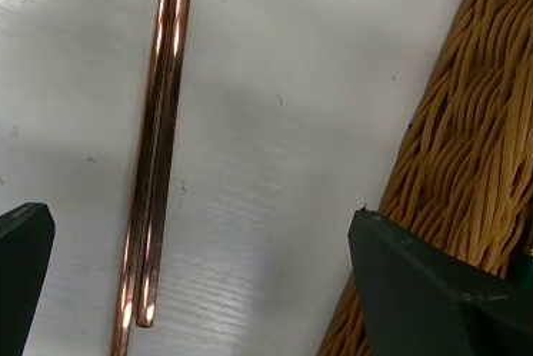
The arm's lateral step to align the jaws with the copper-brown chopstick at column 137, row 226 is 0.024 m left.
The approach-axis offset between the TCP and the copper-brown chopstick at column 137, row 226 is 0.029 m.
